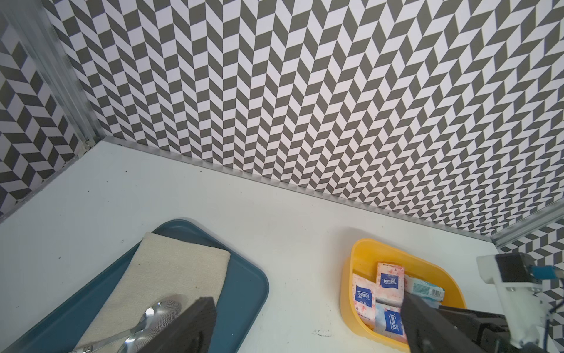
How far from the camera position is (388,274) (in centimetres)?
39.3

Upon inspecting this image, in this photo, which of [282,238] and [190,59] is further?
[282,238]

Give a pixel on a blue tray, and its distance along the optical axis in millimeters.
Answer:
(251, 284), 353 millimeters

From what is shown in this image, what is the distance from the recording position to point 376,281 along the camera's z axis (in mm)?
391

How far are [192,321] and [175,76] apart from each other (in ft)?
1.315

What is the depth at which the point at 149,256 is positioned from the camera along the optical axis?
319 millimetres

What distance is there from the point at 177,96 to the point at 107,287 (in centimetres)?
32.0

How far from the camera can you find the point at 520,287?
0.682ft

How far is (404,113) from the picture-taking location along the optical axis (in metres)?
0.384

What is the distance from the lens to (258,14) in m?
0.288

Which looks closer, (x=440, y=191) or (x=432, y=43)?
(x=432, y=43)

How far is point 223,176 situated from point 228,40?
27.6 cm

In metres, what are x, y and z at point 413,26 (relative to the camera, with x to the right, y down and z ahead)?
(0.176, -0.221, 0.291)

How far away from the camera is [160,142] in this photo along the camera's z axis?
0.452m

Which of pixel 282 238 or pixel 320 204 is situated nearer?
pixel 282 238

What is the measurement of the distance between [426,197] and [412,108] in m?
0.276

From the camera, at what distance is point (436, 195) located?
0.539 meters

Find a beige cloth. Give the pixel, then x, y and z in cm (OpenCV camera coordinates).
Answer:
(177, 269), at (-19.3, 13.0, 32.1)

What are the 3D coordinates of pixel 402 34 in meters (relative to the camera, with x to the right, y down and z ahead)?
(0.164, -0.215, 0.298)
